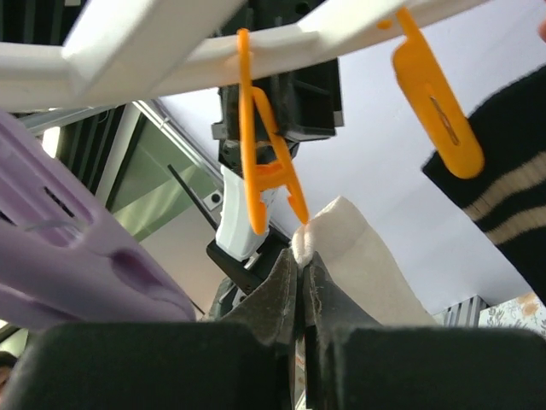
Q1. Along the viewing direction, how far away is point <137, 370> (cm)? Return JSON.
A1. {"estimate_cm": 3.2}

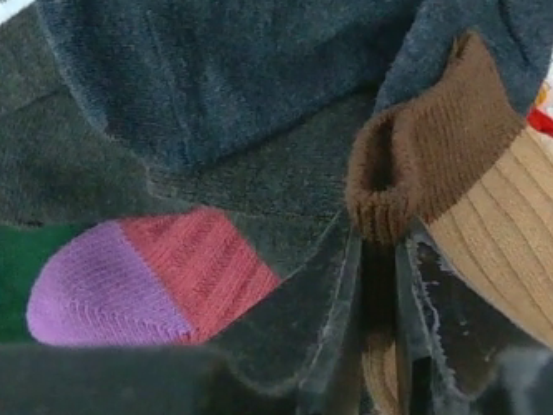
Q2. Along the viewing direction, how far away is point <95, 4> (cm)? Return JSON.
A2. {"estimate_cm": 15.6}

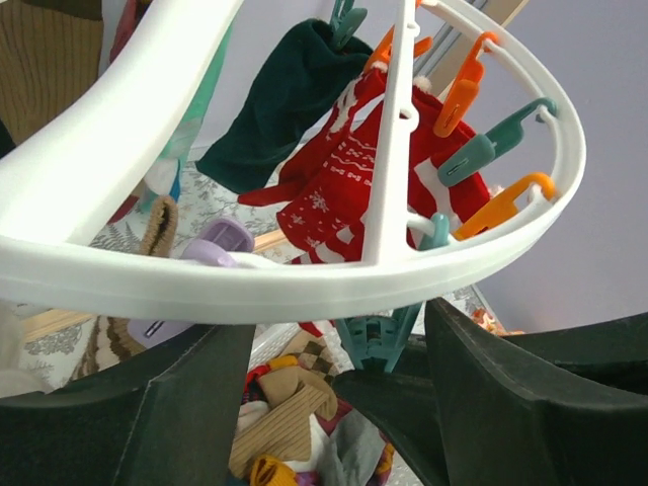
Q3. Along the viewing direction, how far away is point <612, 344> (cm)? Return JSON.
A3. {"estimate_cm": 15.5}

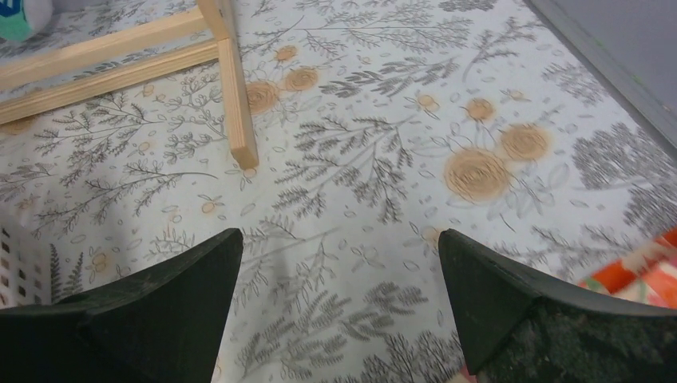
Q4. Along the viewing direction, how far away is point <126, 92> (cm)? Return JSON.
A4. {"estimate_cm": 31.1}

